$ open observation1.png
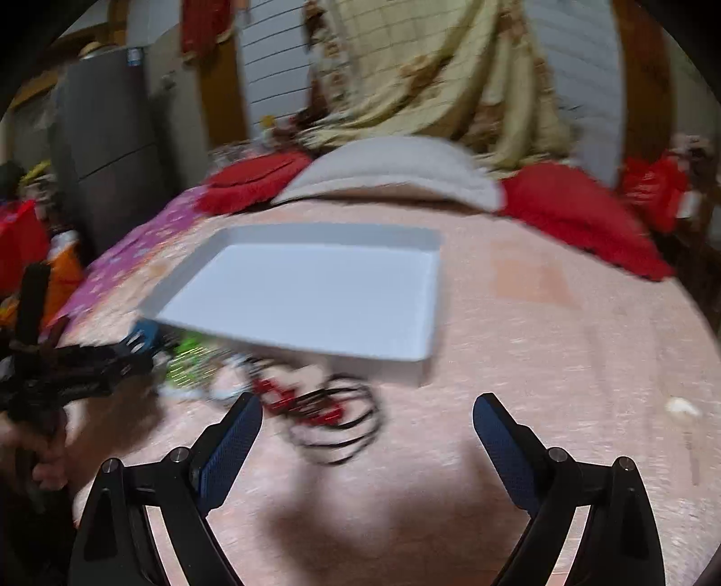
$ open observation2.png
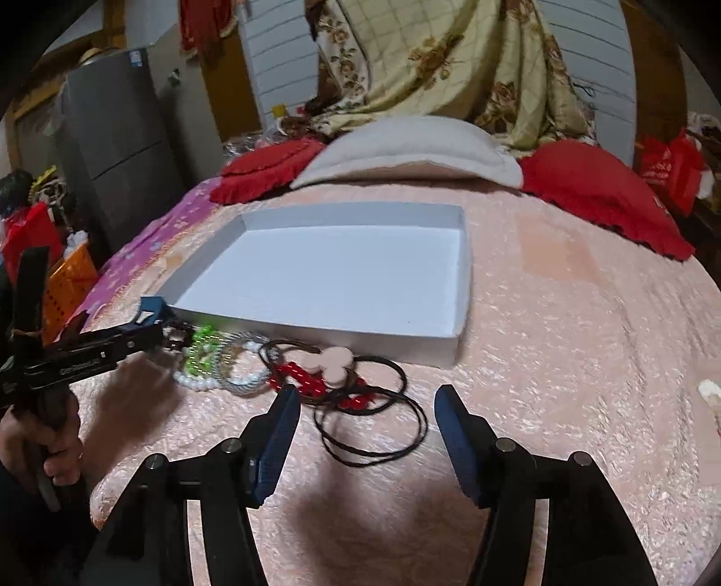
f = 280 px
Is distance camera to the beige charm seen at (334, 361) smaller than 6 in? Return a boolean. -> false
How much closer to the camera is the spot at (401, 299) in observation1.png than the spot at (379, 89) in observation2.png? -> 19.0 in
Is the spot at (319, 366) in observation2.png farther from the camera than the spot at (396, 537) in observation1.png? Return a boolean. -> true
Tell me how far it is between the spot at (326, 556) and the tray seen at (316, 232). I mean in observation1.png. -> 14.3 in
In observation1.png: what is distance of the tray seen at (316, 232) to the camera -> 14.5 in
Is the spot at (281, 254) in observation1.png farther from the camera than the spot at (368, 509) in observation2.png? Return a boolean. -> true
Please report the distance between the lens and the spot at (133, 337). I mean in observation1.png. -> 8.2 in
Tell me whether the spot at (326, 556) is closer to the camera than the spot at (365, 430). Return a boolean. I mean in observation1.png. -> true
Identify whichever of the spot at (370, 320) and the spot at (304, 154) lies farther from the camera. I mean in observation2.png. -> the spot at (304, 154)
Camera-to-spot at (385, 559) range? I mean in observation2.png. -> 4.1 in
